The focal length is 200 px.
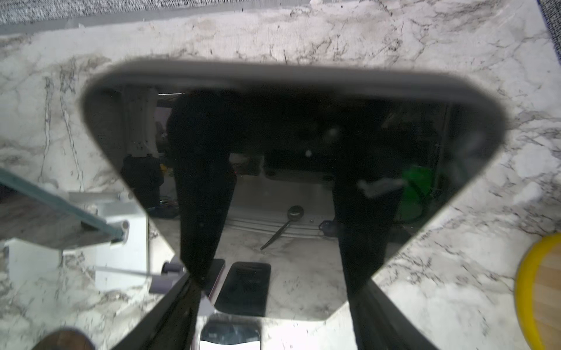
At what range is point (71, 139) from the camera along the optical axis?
0.30 meters

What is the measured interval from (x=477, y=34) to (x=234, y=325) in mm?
516

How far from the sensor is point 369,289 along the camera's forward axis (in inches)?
3.03

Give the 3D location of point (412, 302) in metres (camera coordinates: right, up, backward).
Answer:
(0.167, -0.149, -0.235)

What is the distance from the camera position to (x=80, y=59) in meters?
0.33

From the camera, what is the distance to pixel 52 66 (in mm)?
325

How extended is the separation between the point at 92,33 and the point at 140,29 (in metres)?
0.09

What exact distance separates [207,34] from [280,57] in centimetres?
12.8

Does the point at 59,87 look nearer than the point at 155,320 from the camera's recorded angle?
No

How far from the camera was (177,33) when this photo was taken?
32.5cm

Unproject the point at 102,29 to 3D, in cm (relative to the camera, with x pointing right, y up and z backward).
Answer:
(-29.3, 22.5, -33.6)

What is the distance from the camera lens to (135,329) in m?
0.06

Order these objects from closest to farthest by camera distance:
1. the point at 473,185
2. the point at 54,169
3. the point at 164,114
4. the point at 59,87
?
1. the point at 164,114
2. the point at 473,185
3. the point at 54,169
4. the point at 59,87

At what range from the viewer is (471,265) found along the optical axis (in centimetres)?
24.0

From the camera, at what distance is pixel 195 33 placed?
1.061 ft

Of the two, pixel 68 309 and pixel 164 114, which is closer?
pixel 164 114

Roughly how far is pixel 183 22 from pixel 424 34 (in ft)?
1.27

